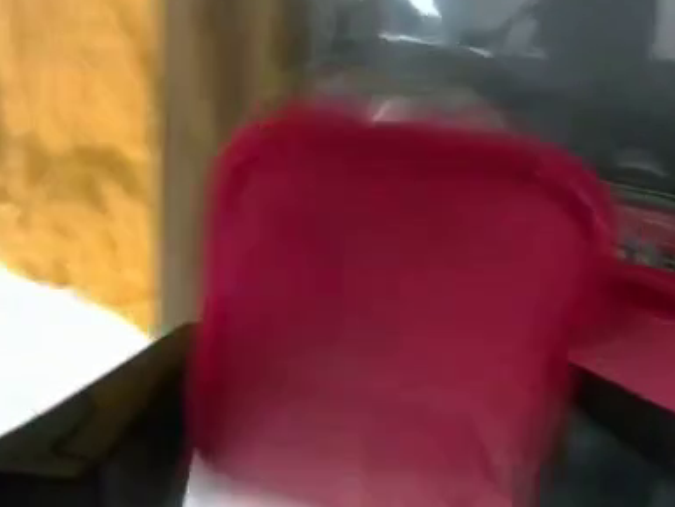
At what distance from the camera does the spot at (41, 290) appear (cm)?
28.5 cm
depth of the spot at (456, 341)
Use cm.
7.8 cm
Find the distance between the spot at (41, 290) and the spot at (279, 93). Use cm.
18.1 cm
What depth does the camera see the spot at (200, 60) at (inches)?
7.4 in
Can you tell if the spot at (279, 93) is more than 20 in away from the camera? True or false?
False
